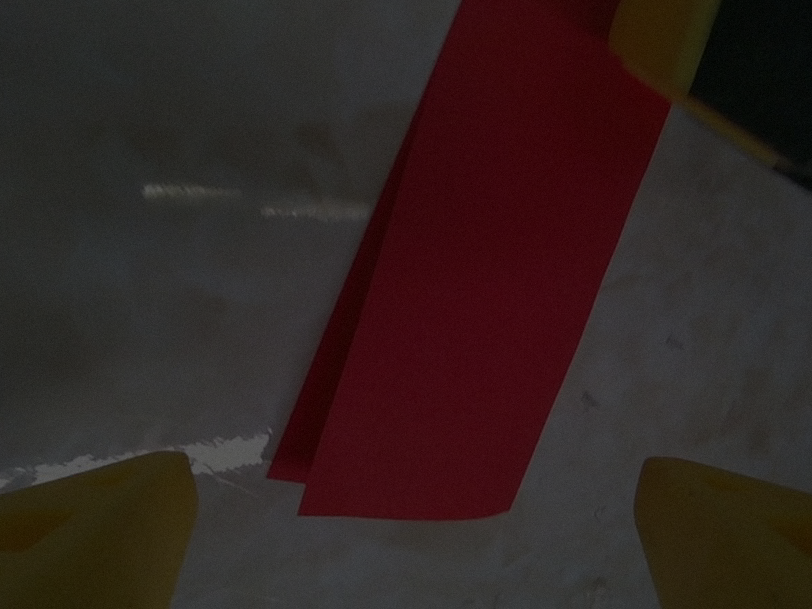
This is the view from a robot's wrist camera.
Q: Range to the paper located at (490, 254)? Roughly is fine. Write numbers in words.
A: one hundred sixty-five millimetres
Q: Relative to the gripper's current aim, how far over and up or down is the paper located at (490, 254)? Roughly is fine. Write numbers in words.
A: right by twenty-two millimetres, up by eight millimetres
